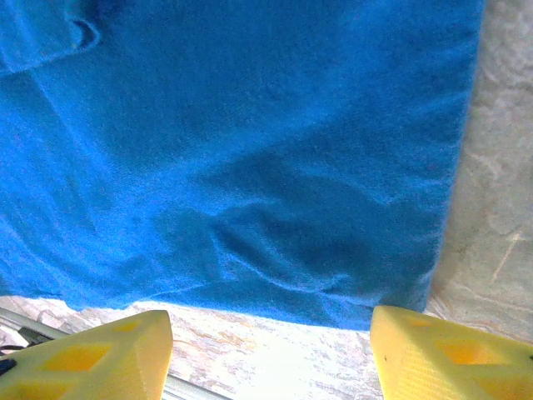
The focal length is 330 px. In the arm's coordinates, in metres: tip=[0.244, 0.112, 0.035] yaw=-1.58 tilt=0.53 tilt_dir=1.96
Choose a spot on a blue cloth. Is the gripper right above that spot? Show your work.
Blue cloth: pixel (245, 156)
Going straight down, the gripper lands at: (294, 283)
Gap right in the image ≈ -0.018 m
Gap up in the image ≈ 0.041 m
Image right, in the arm's axes = (cos(yaw), sin(yaw)) = (cos(-1.58), sin(-1.58)) = (-0.009, -1.000)
Image up, in the arm's axes = (-sin(yaw), cos(yaw)) = (1.000, -0.009)
Move = gap right × image right + gap up × image up = -0.018 × (-0.009, -1.000) + 0.041 × (1.000, -0.009) = (0.041, 0.018) m
Goal = tip + move = (0.244, 0.112) + (0.041, 0.018) = (0.285, 0.130) m
Distance to move = √(0.041² + 0.018²) = 0.045 m
Lined up (within 0.02 m)? 0.045 ≥ 0.02, so no
